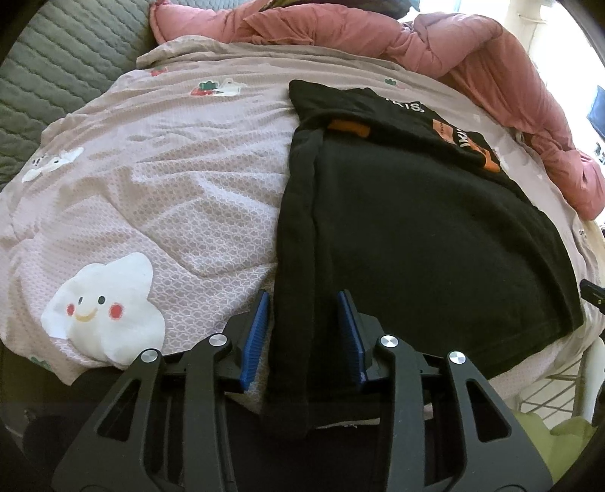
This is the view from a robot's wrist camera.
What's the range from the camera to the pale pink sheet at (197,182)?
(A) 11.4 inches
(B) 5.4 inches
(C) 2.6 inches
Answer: B
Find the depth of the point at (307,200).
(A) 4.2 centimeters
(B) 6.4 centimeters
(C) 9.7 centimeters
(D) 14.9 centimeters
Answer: D
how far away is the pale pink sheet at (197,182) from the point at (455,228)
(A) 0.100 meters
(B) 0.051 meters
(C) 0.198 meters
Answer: C
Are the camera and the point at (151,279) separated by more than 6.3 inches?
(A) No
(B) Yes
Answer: A
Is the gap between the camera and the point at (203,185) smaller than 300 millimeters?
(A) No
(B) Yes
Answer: B
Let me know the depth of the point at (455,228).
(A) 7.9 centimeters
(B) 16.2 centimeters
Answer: B
